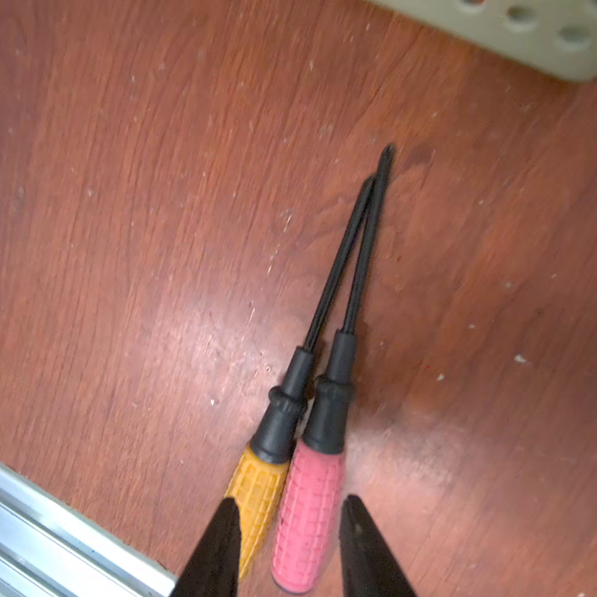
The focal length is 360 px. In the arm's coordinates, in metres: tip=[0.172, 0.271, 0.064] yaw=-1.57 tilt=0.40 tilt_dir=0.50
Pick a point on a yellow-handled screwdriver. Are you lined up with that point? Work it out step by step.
Yellow-handled screwdriver: pixel (259, 478)
Spot straight below the gripper: (322, 449)
Offset right in the image ≈ -0.024 m
Offset up in the image ≈ -0.014 m
Image right, in the arm's axes = (cos(yaw), sin(yaw)) = (cos(-1.57), sin(-1.57)) = (0.001, -1.000)
Image up, in the arm's axes = (-sin(yaw), cos(yaw)) = (1.000, 0.001)
Move = offset right · image right + offset up · image up = -0.024 · (0.001, -1.000) + (-0.014) · (1.000, 0.001) = (-0.014, 0.024) m
Goal = tip + move = (0.172, 0.271) + (-0.014, 0.024) = (0.158, 0.295) m
Distance to move = √((-0.014)² + 0.024²) = 0.028 m
Lined up (within 0.02 m)? 0.028 ≥ 0.02, so no
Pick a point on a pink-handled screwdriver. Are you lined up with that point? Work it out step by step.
Pink-handled screwdriver: pixel (308, 510)
Spot straight below the gripper: (322, 449)
Offset right in the image ≈ -0.004 m
Offset up in the image ≈ -0.022 m
Image right, in the arm's axes = (cos(yaw), sin(yaw)) = (cos(-1.57), sin(-1.57)) = (0.001, -1.000)
Image up, in the arm's axes = (-sin(yaw), cos(yaw)) = (1.000, 0.001)
Move = offset right · image right + offset up · image up = -0.004 · (0.001, -1.000) + (-0.022) · (1.000, 0.001) = (-0.022, 0.004) m
Goal = tip + move = (0.172, 0.271) + (-0.022, 0.004) = (0.150, 0.275) m
Distance to move = √((-0.022)² + 0.004²) = 0.022 m
Lined up (within 0.02 m)? 0.022 ≥ 0.02, so no
